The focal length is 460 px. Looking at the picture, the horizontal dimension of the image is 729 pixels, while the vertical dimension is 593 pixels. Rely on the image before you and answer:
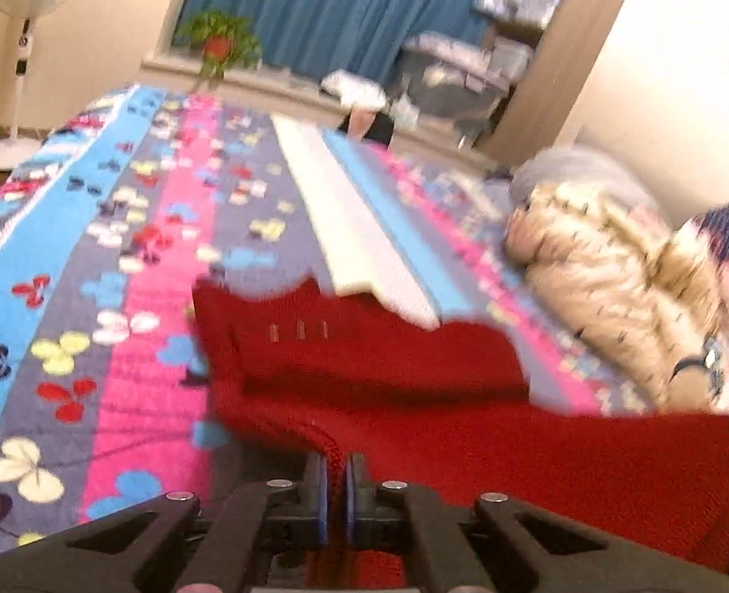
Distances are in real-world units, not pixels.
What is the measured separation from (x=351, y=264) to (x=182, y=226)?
31.8 centimetres

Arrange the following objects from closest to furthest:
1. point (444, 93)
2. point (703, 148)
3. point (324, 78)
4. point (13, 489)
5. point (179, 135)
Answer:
point (13, 489) < point (179, 135) < point (703, 148) < point (444, 93) < point (324, 78)

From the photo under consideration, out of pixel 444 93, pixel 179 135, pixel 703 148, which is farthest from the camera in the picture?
pixel 444 93

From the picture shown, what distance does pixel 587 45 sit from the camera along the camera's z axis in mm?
2200

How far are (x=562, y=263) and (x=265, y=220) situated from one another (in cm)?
73.9

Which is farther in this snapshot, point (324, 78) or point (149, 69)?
point (324, 78)

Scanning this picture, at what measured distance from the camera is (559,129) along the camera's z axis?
2.476m

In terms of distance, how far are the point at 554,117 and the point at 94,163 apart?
245.9 centimetres

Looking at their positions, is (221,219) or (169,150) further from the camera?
(169,150)

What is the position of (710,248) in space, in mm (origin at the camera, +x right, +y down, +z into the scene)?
(1045, -179, 1097)

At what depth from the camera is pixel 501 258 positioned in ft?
4.332

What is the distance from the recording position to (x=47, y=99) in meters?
1.638

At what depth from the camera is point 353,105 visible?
7.310ft

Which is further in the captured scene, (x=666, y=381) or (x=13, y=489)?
(x=666, y=381)

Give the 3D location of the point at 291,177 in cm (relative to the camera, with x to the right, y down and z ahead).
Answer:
(-18.3, -30.7, 114.5)

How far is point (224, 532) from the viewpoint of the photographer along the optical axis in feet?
0.236

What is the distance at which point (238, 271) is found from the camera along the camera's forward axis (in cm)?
69.2

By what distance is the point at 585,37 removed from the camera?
216.7cm

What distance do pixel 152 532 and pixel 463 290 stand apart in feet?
3.141

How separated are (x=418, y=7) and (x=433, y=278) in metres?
2.374

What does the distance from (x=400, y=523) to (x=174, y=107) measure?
1547 millimetres

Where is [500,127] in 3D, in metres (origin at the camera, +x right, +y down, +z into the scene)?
(0.800, -1.006, 2.506)

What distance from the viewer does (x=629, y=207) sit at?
114.6cm
